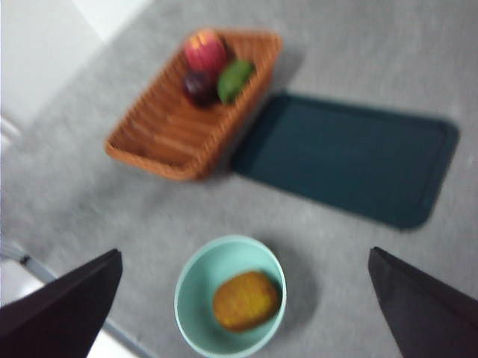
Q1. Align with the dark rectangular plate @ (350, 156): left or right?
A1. right

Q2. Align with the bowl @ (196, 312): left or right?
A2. left

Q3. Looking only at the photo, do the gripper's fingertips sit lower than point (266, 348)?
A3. no

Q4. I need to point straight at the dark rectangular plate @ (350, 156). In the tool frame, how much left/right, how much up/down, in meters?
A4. 0.137 right, then 0.061 down

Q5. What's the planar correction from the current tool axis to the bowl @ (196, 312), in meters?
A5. 0.055 left, then 0.203 down

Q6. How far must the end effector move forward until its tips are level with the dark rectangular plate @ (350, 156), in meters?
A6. 0.315

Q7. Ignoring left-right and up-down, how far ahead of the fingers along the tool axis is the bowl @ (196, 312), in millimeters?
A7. 191

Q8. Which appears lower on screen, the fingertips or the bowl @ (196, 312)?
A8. the bowl @ (196, 312)

